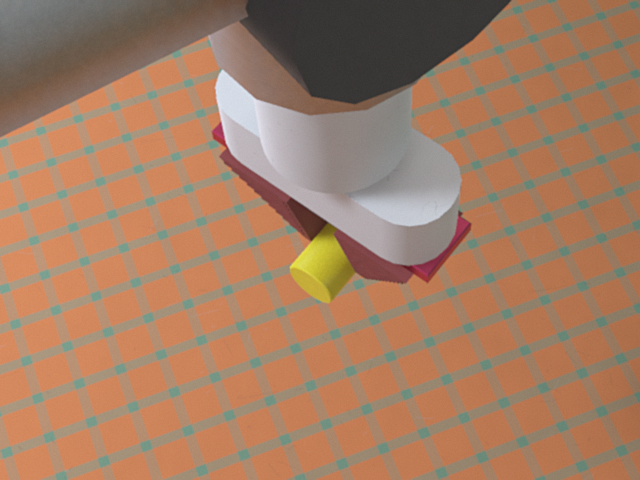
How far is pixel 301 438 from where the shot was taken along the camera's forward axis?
2.019 ft

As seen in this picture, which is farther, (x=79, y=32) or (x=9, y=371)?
(x=9, y=371)

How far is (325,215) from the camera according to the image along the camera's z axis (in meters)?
0.409

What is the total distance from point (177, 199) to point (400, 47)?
1.342ft

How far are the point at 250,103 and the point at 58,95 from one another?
0.171 metres

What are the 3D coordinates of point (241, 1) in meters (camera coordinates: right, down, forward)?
(-0.015, -0.047, 0.250)

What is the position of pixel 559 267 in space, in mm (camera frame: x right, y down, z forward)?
(123, 14, 655)

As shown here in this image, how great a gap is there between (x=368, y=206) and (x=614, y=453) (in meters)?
0.283

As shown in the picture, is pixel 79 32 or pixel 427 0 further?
pixel 427 0

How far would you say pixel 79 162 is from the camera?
2.251 ft

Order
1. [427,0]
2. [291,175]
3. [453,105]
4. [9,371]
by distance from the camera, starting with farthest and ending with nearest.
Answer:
[453,105]
[9,371]
[291,175]
[427,0]

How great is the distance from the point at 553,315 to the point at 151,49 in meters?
0.435

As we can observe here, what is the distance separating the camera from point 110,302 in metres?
0.649

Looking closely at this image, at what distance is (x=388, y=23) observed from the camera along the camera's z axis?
0.265 meters

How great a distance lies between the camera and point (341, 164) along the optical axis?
0.366 meters

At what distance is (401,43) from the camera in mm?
276

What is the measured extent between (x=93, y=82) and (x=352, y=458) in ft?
1.314

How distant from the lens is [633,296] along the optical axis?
0.647 m

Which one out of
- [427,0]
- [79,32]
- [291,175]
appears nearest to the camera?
[79,32]

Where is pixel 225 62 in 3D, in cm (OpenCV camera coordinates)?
(-2.4, -4.5, 32.7)

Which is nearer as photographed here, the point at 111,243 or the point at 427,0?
the point at 427,0

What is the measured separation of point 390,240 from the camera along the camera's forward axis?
1.282 ft

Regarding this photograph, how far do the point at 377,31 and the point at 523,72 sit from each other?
45.8 cm
